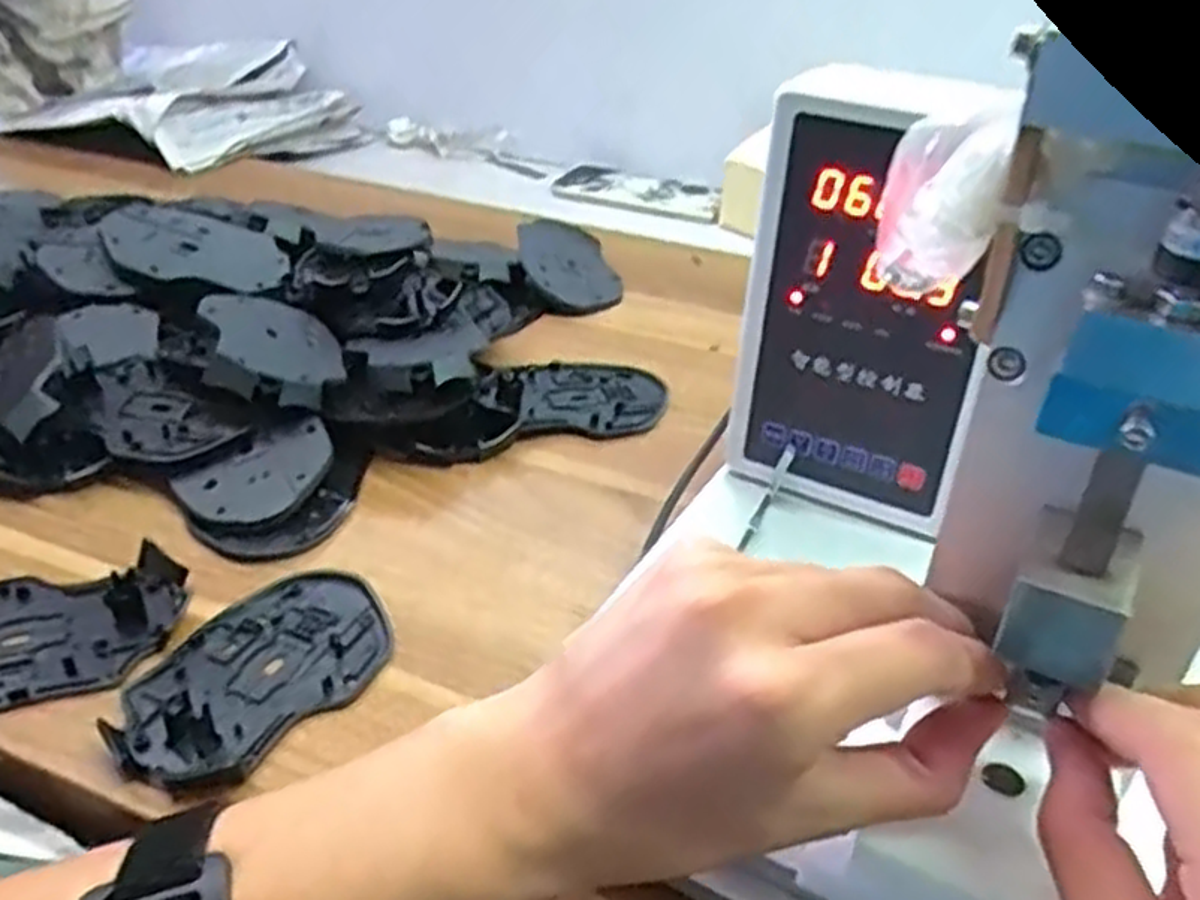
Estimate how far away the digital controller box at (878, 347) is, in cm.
41.1
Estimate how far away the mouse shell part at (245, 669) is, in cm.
37.9
